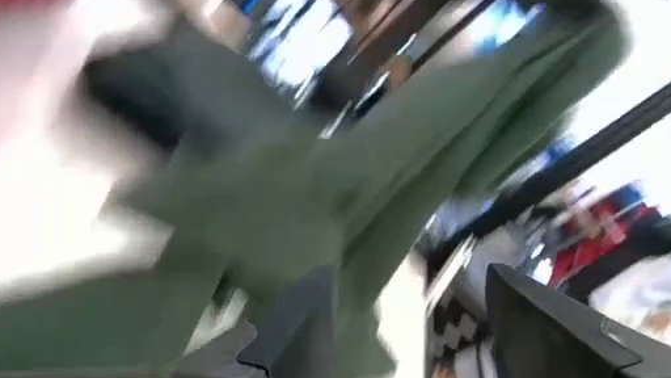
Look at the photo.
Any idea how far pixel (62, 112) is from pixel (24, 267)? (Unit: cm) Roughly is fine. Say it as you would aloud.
seventeen centimetres

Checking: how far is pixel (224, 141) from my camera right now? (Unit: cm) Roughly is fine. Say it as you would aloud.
forty-nine centimetres

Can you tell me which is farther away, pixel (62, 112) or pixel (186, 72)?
pixel (186, 72)

